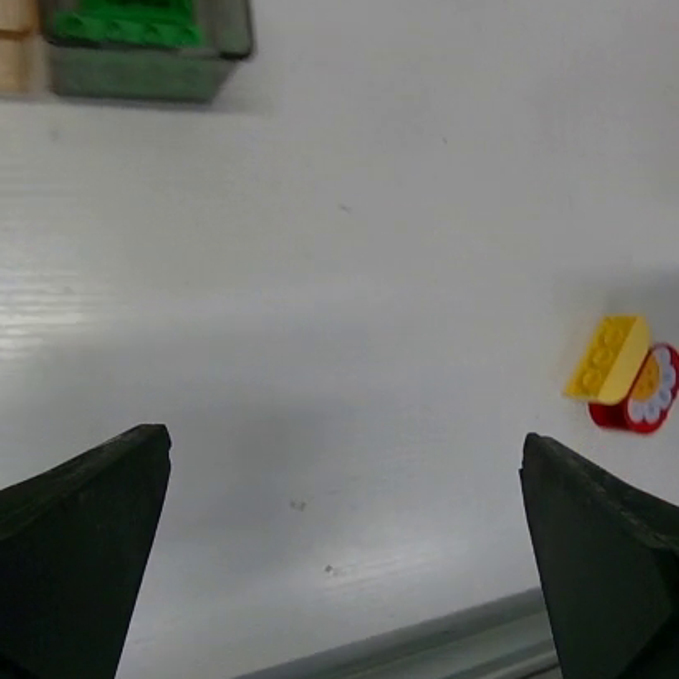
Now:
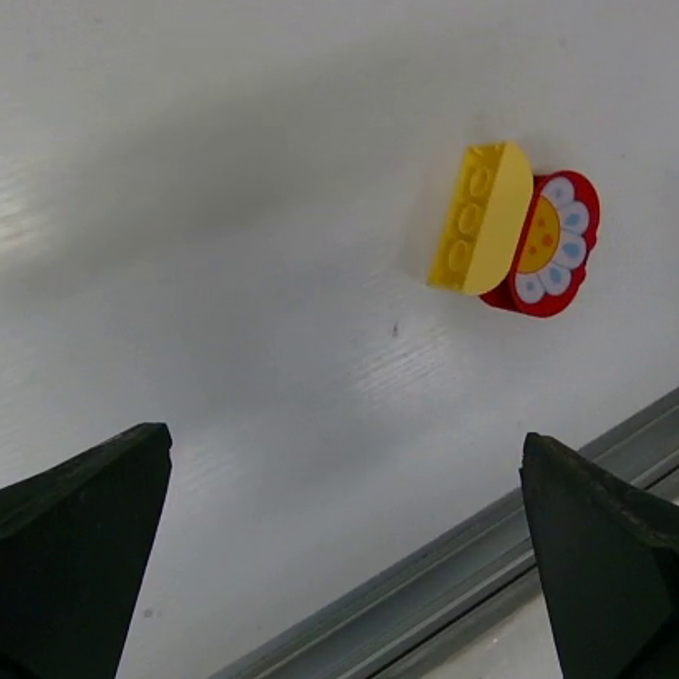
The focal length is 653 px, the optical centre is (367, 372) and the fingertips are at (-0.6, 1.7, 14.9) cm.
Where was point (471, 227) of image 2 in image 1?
[604, 362]
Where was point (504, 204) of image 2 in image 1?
[630, 352]
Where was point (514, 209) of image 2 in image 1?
[635, 357]
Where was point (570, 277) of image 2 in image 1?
[659, 413]
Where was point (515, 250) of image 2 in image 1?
[632, 383]
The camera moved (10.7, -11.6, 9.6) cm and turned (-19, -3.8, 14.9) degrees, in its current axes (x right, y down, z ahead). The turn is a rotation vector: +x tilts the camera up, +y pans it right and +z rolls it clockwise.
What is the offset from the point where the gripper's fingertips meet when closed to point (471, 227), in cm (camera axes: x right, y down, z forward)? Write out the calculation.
Same point in image 1: (604, 362)
Lens distortion: small
With the camera's turn undone = (604, 362) rotated by (19, 3.8, -14.9) degrees = (634, 59)
Parallax in y = 59 - 227 = -168 px
Pixels from centre = 59 - 372 = -313 px
Depth = (focal length * move down - pixels from centre * move ahead) / parallax = (653 * (-11.6) - (-313) * 9.6) / (-168) = (-7574.8 - (-3004.8)) / (-168) = -4570 / (-168) = 27.2 cm
Right of the camera = (x - centre x) * depth / focal length = (471 - 367) * 27.2 / 653 = 4.3 cm
Down from the camera = (y - centre y) * depth / focal length = (227 - 372) * 27.2 / 653 = -6.0 cm
From the fingertips = (right, down, depth) - fingertips = (4.3, -6.0, 27.2) - (-0.6, 1.7, 14.9) = (4.9, -7.7, 12.3) cm
Between the fingers? no
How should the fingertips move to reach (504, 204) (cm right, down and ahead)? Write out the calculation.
Same point in image 1: (630, 352)
Lens distortion: small
With the camera's turn undone = (630, 352) rotated by (19, 3.8, -14.9) degrees = (662, 38)
Parallax in y = 38 - 204 = -166 px
Pixels from centre = 38 - 372 = -334 px
Depth = (focal length * move down - pixels from centre * move ahead) / parallax = (653 * (-11.6) - (-334) * 9.6) / (-166) = (-7574.8 - (-3206.4)) / (-166) = -4368.4 / (-166) = 26.3 cm
Right of the camera = (x - centre x) * depth / focal length = (504 - 367) * 26.3 / 653 = 5.5 cm
Down from the camera = (y - centre y) * depth / focal length = (204 - 372) * 26.3 / 653 = -6.8 cm
From the fingertips = (right, down, depth) - fingertips = (5.5, -6.8, 26.3) - (-0.6, 1.7, 14.9) = (6.1, -8.5, 11.4) cm
Between the fingers? no
